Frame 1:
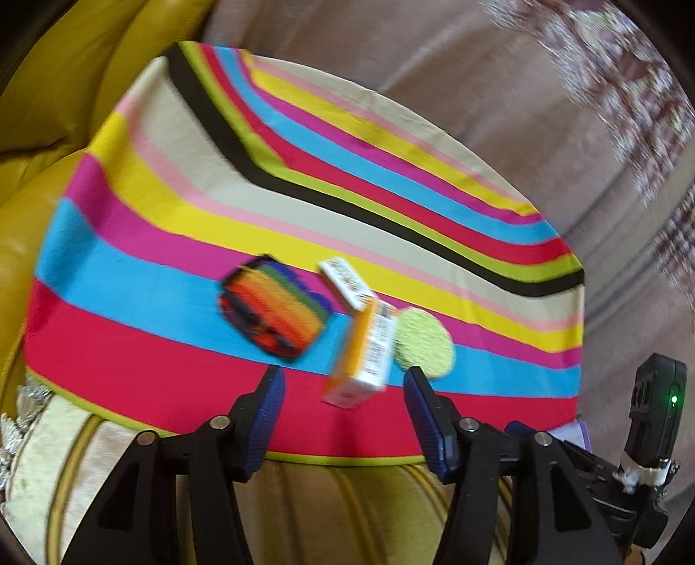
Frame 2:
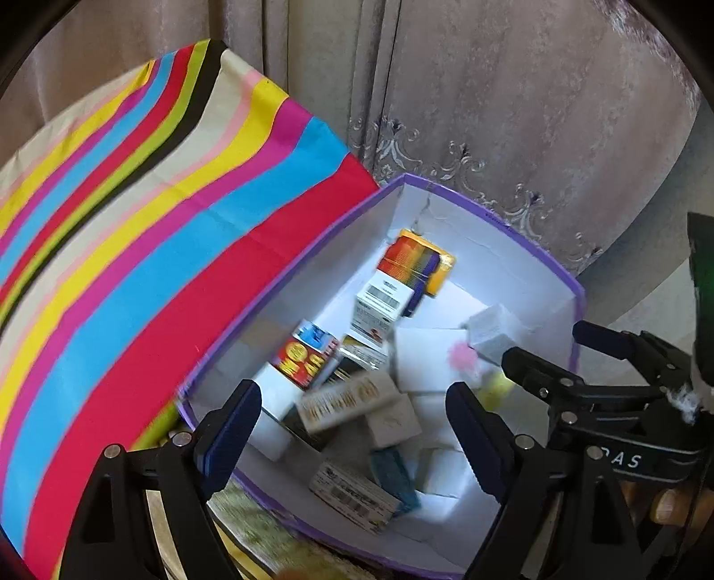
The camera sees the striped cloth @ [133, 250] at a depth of 20 centimetres.
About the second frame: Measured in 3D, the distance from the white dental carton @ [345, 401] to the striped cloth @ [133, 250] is 25 centimetres.
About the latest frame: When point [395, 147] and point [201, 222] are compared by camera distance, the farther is point [395, 147].
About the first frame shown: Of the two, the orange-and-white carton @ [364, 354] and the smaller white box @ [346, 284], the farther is the smaller white box.
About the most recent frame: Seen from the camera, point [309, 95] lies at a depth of 58 centimetres.
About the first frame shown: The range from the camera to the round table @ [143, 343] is 15 centimetres.
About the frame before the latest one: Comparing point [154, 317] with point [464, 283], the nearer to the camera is point [154, 317].
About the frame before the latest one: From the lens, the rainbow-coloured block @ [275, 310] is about 19 centimetres away.
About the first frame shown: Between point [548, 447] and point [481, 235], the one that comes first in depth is point [548, 447].
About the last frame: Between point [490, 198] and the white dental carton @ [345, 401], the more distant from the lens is point [490, 198].
